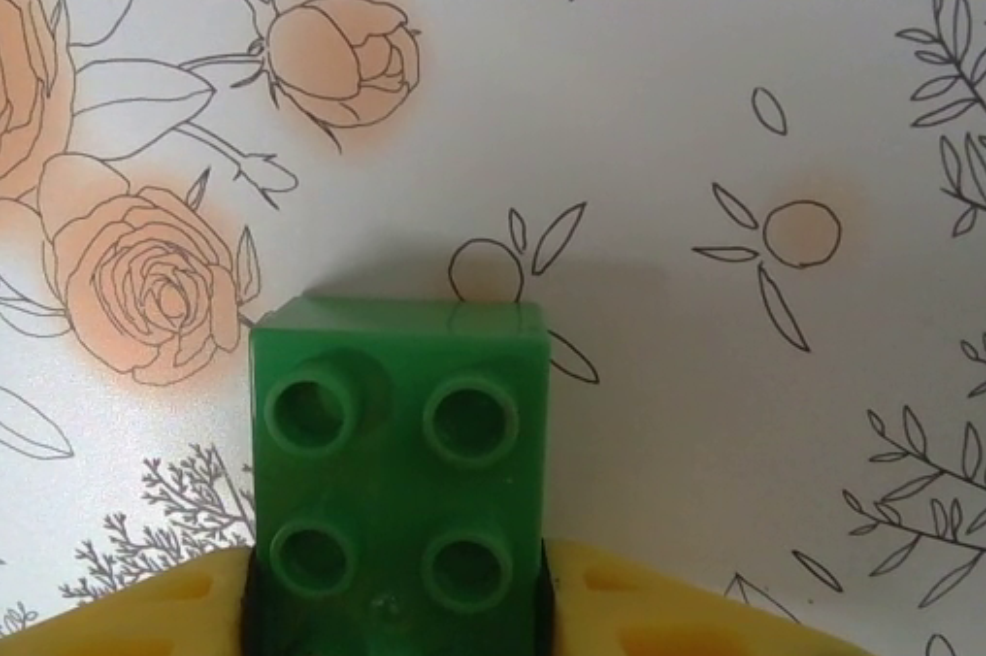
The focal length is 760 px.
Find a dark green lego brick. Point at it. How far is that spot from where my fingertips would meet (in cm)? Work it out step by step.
Where the fingertips would meet: at (395, 585), depth ~ 9.3 cm
Dark green lego brick: at (400, 412), depth ~ 7.9 cm
Ahead = object depth - fingertip depth = 7.9 - 9.3 = -1.4 cm
Right of the fingertips ~ 0.0 cm
Down from the fingertips ~ -2.4 cm
Straight-line distance = sqrt(ahead**2 + right**2 + down**2) = sqrt((-1.4)**2 + 0.0**2 + (-2.4)**2) = 2.8 cm
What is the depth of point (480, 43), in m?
0.090
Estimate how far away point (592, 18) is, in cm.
8.7
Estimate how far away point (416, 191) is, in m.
0.094
